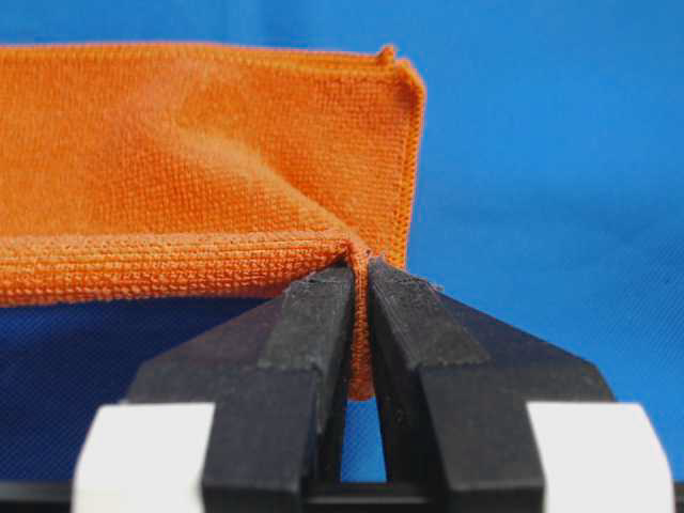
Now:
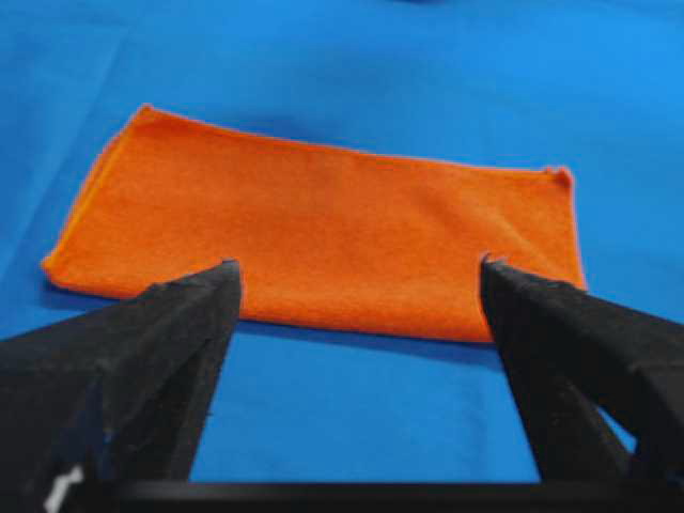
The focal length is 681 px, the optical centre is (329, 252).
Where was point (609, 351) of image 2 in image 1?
on the gripper
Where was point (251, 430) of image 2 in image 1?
out of view
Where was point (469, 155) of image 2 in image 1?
[243, 23]
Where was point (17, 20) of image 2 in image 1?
out of view
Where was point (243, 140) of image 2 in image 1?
out of view
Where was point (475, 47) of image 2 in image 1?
out of view
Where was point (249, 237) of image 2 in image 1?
out of view
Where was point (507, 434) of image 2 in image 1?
out of view
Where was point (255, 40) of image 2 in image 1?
out of view
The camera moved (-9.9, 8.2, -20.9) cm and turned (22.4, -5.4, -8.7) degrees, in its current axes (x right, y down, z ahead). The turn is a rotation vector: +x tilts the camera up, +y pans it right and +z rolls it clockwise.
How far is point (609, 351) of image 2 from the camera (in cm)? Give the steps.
In image 1: it moves with the camera, so can't triangulate
Depth by eye ≈ 10.0 cm
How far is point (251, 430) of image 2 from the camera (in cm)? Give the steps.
In image 1: out of view, so can't triangulate
Depth by eye ≈ 31.6 cm
